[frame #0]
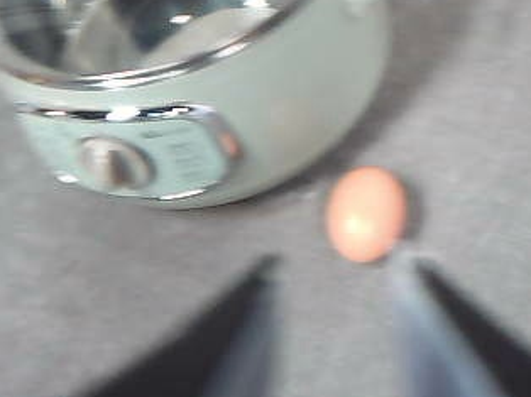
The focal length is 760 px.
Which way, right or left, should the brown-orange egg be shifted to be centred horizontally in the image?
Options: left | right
left
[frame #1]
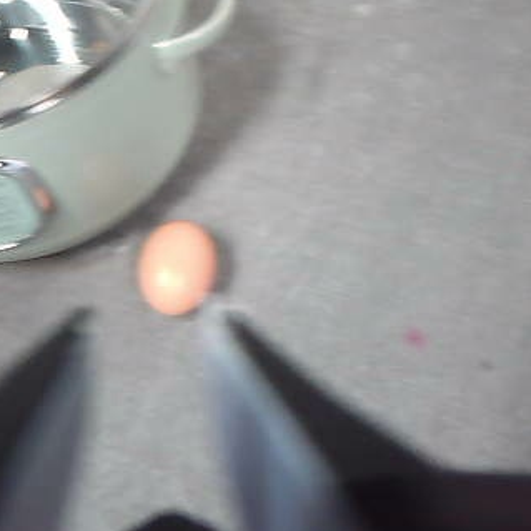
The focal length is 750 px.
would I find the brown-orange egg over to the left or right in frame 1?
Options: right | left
left
